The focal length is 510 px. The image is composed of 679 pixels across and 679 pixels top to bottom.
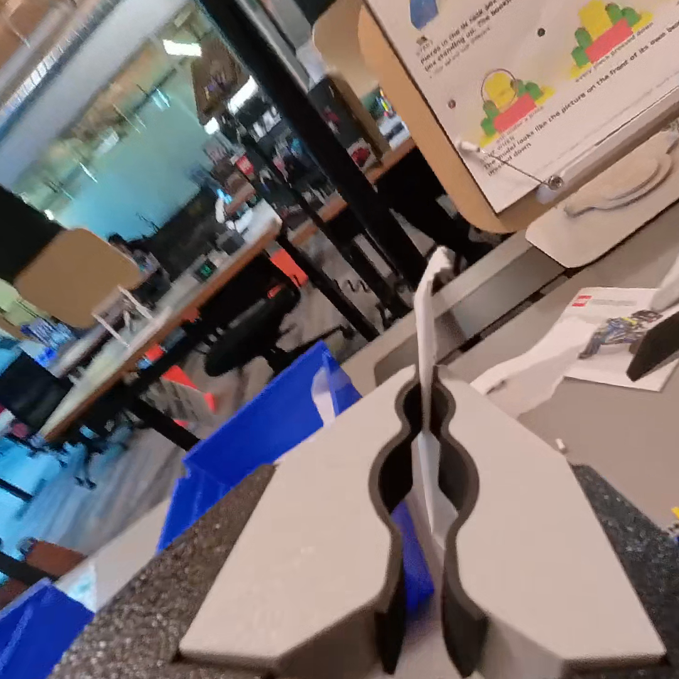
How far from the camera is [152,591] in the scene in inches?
2.86

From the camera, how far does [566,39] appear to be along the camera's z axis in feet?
1.415

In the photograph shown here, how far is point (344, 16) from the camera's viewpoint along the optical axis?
1.634 meters

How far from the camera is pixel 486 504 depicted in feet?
0.265

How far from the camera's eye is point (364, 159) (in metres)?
1.660

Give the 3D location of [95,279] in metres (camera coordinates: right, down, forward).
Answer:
(-0.775, -0.162, 1.910)

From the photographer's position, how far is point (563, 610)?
60 mm

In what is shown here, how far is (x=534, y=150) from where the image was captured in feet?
1.435

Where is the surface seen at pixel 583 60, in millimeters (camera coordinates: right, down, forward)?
(204, -221, 427)

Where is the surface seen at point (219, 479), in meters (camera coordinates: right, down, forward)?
(-0.130, 0.168, 0.591)

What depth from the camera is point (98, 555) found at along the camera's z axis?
87.6cm

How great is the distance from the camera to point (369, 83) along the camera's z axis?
1.760 meters
